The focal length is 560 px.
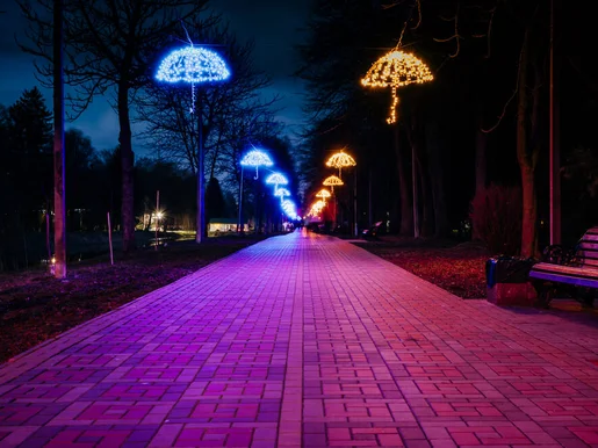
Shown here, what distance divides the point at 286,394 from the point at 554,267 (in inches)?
220

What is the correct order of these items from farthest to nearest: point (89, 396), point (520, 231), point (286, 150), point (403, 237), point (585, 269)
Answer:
point (286, 150), point (403, 237), point (520, 231), point (585, 269), point (89, 396)

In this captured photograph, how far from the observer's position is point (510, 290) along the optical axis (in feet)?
30.6

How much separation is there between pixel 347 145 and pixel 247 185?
17.5 m

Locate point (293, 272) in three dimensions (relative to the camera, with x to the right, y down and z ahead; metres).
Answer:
(-0.16, 1.33, 15.48)

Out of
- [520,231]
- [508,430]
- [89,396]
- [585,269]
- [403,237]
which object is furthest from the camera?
[403,237]

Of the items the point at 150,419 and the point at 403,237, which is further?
the point at 403,237

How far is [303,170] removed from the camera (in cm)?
6106

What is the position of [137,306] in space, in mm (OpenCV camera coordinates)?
(-2689, 1383, 9296)

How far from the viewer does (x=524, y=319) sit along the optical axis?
809cm

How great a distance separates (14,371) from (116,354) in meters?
1.05

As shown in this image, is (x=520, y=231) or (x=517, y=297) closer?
(x=517, y=297)

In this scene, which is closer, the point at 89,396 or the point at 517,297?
the point at 89,396

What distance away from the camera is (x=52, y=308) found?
9.29m

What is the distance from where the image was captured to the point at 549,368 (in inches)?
217

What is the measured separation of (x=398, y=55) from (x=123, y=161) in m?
12.7

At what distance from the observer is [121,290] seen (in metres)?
11.7

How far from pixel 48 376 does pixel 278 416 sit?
2.46m

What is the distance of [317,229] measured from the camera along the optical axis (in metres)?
70.4

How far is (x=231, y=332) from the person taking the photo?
730cm

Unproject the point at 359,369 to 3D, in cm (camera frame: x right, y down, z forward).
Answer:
(60, 144, 554)

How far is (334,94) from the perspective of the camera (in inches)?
1191

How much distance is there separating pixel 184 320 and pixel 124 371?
265 centimetres
